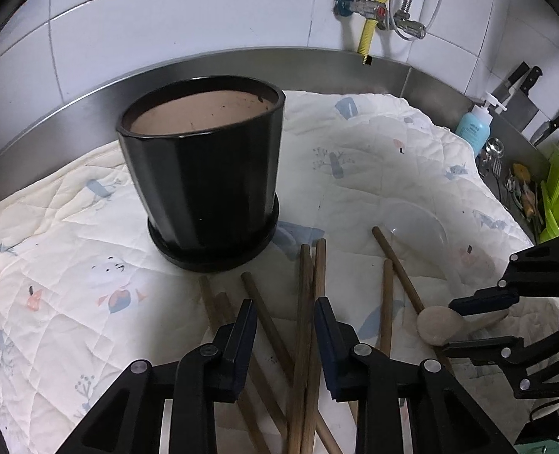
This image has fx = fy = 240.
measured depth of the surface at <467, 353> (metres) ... 0.104
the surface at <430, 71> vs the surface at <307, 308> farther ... surface at <430, 71>
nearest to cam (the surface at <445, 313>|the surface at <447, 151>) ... surface at <445, 313>
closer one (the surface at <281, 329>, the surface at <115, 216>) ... surface at <281, 329>
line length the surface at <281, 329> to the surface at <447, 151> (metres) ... 0.402
